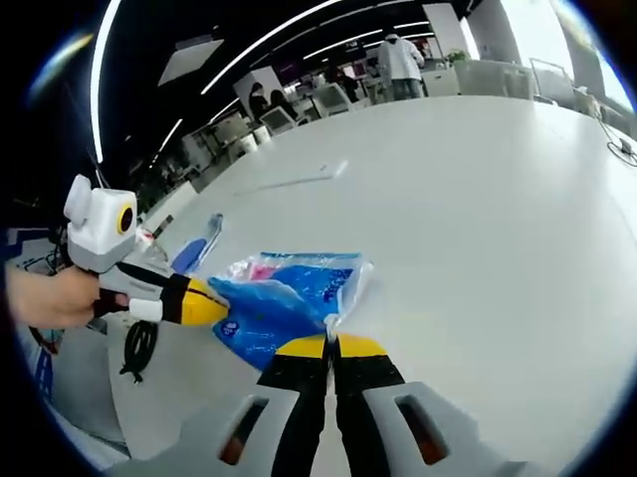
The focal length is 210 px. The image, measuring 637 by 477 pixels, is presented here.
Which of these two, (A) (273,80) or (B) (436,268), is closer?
(B) (436,268)

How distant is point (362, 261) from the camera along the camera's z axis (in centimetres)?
16.3

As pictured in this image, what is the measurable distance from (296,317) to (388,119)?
21.15 inches

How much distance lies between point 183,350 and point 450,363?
260 mm

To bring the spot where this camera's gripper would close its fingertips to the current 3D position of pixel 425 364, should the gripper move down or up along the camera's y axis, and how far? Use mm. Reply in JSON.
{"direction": "down", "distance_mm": 18}

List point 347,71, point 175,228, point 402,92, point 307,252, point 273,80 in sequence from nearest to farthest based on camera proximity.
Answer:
point 307,252
point 175,228
point 402,92
point 347,71
point 273,80

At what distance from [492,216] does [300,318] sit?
0.187 meters

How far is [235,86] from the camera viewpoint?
3.653 meters

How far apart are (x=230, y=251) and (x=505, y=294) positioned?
32.0 centimetres

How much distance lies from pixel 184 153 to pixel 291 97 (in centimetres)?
300.0

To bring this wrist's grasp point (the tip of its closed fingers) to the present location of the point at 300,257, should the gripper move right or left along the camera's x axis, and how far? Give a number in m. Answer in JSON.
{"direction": "left", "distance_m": 0.037}

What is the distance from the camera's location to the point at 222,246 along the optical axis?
30.5 cm

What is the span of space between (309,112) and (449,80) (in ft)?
7.417

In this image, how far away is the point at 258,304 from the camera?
0.492 ft

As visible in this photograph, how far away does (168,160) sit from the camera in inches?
143.82

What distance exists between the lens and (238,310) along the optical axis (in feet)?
0.551

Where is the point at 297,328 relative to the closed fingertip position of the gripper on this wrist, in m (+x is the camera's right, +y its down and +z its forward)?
(-0.033, 0.004, 0.008)

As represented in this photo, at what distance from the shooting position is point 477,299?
113 millimetres

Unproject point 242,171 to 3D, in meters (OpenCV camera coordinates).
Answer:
(-0.301, -0.249, 0.660)

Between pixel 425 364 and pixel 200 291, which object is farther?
pixel 200 291

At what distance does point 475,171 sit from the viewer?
20.2cm

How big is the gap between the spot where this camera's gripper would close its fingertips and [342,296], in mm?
22

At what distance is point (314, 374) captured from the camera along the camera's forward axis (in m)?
0.069

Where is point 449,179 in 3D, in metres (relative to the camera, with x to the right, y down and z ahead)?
(0.142, -0.075, 0.211)

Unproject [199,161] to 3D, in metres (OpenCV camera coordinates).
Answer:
(-3.091, -1.947, 4.074)

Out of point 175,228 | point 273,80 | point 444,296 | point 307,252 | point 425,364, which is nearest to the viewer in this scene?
point 425,364

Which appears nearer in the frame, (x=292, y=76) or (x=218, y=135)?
(x=292, y=76)
